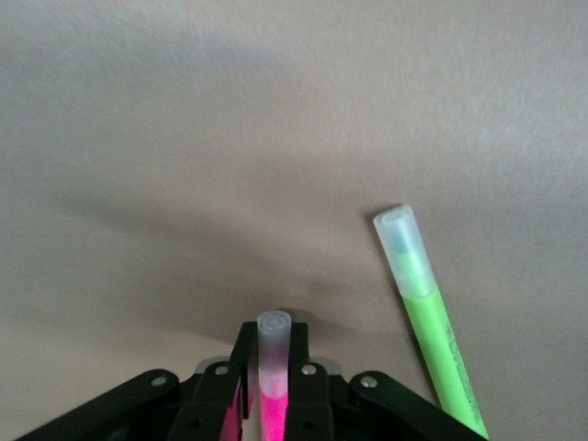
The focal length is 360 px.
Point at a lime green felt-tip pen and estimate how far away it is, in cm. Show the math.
Location: (424, 317)
Opposite edges: (414, 333), (449, 320)
Apparent size = √((449 − 414)² + (333 − 320)²) = 37 px
Physical size ≈ 1.7 cm
Distance from the camera = focal length × physical size ÷ apparent size = 360 × 1.7 ÷ 37 = 16.5 cm
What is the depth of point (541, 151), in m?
0.135
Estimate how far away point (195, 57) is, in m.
0.134
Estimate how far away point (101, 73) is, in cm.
13.8
